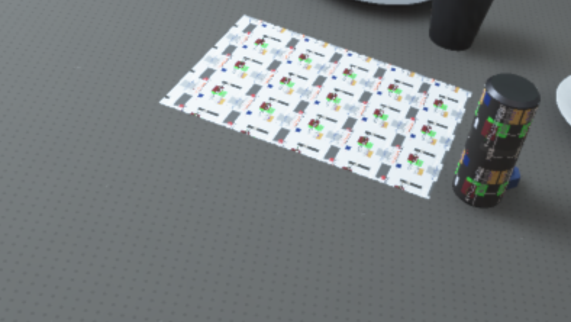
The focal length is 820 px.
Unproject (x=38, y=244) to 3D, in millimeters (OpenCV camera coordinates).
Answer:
(-203, 68, 712)

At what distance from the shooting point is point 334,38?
1015mm

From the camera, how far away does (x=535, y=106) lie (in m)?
0.729

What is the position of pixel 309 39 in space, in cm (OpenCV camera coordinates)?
(3.0, -14.8, 100.5)

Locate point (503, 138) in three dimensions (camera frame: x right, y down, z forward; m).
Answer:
(0.203, -0.021, 0.746)

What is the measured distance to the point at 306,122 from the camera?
88.0cm

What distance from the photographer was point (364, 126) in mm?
887

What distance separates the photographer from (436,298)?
714 millimetres

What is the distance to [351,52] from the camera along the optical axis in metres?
0.995

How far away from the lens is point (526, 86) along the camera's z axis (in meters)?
0.743

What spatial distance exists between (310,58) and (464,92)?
18.7 centimetres

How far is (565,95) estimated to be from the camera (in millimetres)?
955

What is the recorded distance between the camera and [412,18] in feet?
3.540
